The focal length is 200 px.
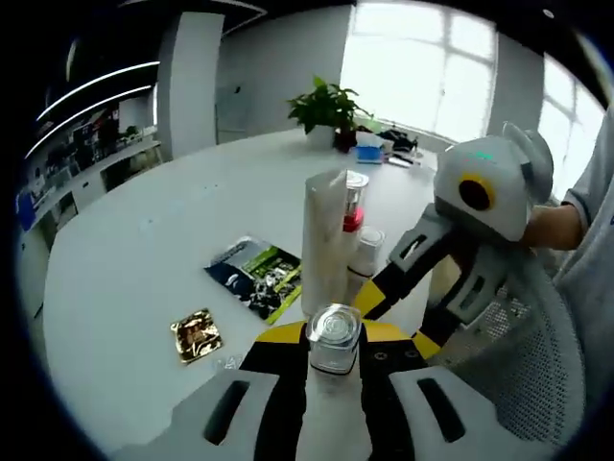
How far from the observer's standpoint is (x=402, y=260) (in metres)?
0.148

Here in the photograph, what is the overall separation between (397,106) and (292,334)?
2387 millimetres

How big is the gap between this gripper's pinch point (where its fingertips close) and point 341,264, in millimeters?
67

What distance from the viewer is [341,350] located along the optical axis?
96mm

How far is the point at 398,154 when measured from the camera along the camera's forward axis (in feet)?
3.492

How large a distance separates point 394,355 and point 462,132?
245.0cm

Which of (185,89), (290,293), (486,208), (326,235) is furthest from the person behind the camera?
(185,89)

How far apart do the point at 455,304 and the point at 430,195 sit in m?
0.608

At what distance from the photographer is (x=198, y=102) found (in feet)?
5.803

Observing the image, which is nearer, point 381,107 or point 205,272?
point 205,272

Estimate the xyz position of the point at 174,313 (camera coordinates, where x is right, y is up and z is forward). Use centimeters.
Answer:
(-21.0, -10.6, 20.6)

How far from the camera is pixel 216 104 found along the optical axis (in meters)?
2.442

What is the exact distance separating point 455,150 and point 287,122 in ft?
8.988

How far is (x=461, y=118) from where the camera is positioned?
1.560 m

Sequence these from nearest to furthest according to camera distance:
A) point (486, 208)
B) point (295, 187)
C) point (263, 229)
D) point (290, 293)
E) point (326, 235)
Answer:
point (486, 208) → point (326, 235) → point (290, 293) → point (263, 229) → point (295, 187)

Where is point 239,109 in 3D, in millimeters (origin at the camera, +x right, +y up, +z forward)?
(-1312, 1913, 2415)

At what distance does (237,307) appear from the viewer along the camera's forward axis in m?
0.238

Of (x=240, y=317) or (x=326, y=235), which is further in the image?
(x=240, y=317)

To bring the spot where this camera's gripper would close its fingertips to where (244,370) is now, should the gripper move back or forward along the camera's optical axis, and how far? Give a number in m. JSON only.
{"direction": "back", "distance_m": 0.064}

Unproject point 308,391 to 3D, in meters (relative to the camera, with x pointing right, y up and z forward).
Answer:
(-0.019, -0.160, 0.165)

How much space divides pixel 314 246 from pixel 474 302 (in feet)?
0.395

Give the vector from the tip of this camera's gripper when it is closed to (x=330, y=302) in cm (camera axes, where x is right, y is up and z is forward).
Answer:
(0.7, -1.5, 7.3)

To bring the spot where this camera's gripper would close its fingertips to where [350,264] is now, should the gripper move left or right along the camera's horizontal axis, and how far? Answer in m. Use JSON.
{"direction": "right", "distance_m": 0.026}

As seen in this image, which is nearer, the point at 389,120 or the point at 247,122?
the point at 389,120

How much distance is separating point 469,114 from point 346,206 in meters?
2.387

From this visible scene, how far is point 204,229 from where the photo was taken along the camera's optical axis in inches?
14.12

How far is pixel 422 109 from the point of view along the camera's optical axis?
1710 mm
